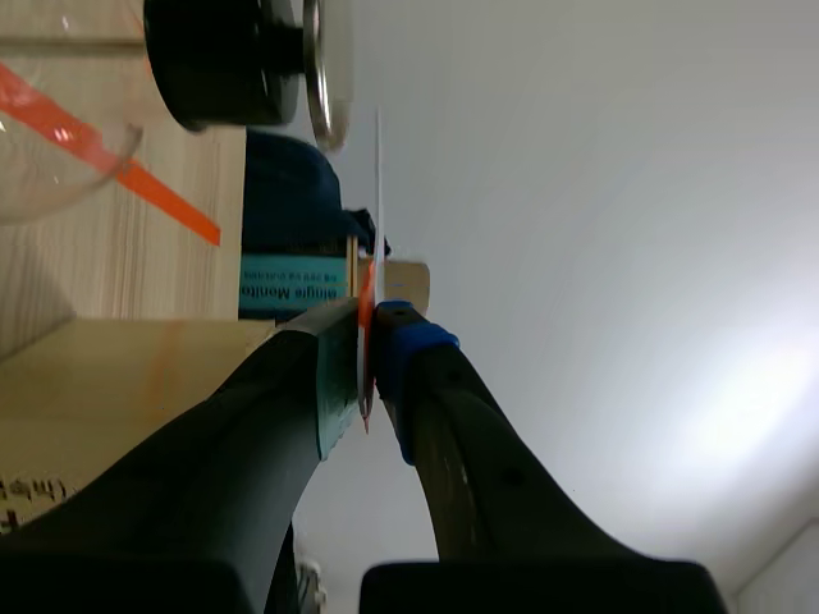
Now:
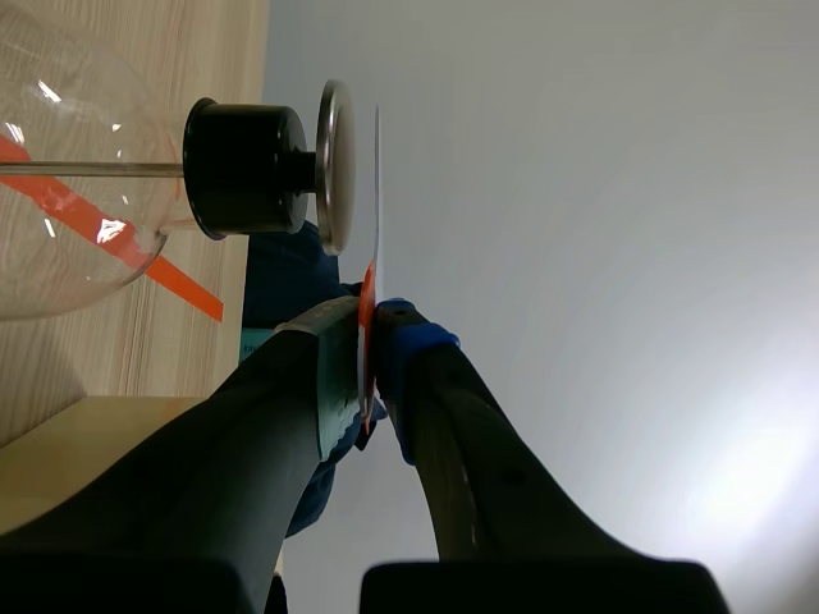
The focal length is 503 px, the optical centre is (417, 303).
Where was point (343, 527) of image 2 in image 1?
[348, 450]
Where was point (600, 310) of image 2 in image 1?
[608, 241]
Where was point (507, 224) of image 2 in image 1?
[516, 149]
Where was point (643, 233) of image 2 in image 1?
[657, 160]
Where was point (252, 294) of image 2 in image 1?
[251, 219]
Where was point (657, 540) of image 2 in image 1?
[649, 466]
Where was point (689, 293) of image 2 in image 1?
[700, 225]
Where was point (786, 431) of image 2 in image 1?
[785, 365]
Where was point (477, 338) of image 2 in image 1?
[482, 268]
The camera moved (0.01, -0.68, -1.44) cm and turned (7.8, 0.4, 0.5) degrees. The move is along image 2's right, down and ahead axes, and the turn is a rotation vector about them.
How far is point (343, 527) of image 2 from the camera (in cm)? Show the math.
Match in image 1: (348, 450)
Lens distortion: small
With the camera's turn undone = (348, 450) rotated by (-7.8, -0.4, -0.5) degrees = (342, 529)
Parallax in y = 529 - 527 = 2 px, too small to triangulate
Depth by eye: about 153.9 cm
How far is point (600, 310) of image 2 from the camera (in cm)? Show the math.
Match in image 1: (608, 241)
Lens distortion: small
With the camera's turn undone = (608, 241) rotated by (-7.8, -0.4, -0.5) degrees = (602, 308)
Parallax in x = 602 - 600 = 2 px, too small to triangulate
Depth by eye: about 118.2 cm
